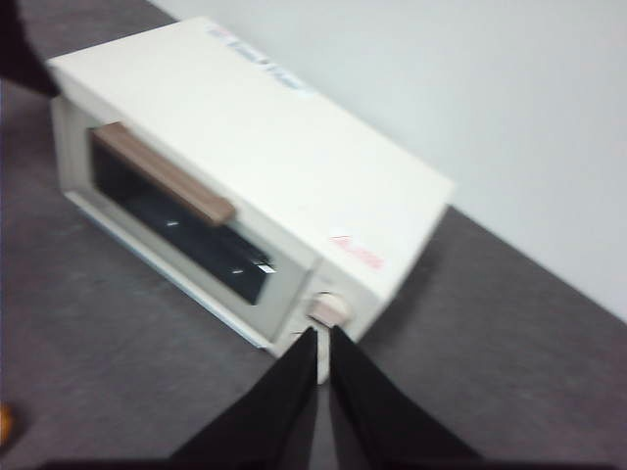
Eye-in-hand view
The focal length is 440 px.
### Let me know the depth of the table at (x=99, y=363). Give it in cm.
Approx. 43.5 cm

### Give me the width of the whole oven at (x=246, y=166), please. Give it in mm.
Approx. 357 mm

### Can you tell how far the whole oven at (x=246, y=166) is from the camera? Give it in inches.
Approx. 15.2 in

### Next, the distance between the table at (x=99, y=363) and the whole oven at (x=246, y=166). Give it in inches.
Approx. 9.6 in

